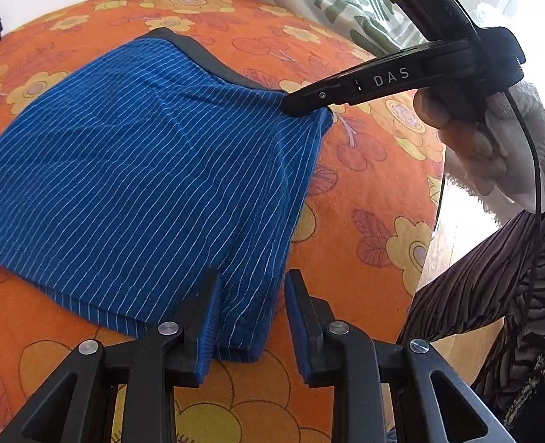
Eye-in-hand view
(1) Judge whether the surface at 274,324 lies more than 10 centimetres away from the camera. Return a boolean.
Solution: True
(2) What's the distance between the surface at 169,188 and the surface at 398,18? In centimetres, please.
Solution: 98.2
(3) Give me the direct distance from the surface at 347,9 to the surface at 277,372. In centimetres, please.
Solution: 59.3
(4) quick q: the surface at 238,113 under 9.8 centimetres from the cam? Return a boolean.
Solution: False
